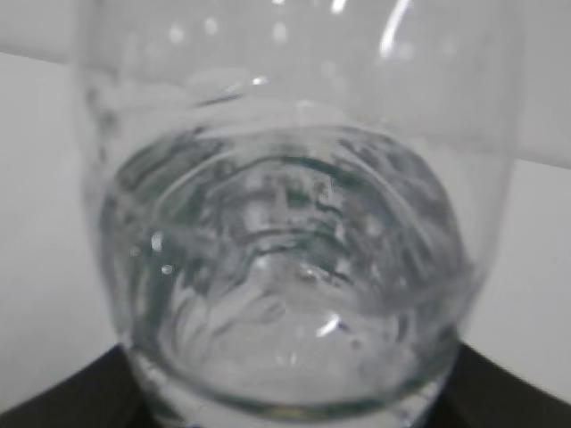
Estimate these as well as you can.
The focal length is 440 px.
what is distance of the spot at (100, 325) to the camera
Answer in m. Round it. 0.30 m
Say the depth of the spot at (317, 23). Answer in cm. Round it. 41 cm
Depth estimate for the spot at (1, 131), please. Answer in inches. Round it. 18 in
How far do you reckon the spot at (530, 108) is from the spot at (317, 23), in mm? 252 mm
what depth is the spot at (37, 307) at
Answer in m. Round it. 0.31 m
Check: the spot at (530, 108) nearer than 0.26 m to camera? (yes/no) no
